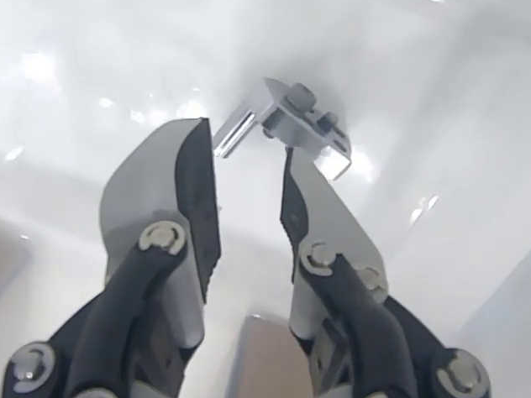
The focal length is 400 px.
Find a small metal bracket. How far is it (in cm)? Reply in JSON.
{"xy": [297, 125], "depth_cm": 13.1}
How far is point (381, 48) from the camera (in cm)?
13.5
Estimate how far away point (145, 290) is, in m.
0.083
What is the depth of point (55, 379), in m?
0.072
